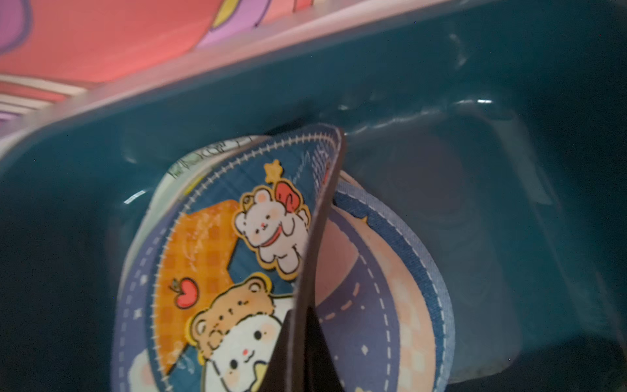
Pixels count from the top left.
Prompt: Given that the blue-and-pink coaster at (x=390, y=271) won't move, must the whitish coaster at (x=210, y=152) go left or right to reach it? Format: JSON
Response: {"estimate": "right"}

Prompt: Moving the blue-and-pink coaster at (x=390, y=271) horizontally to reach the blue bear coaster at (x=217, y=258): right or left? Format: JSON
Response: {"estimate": "left"}

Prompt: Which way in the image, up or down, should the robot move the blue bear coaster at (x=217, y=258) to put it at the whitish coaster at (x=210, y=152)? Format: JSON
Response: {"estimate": "up"}

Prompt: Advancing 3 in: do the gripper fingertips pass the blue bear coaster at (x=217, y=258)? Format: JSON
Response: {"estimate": true}

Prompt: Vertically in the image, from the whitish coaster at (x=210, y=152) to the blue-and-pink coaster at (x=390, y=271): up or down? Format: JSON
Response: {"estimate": "down"}

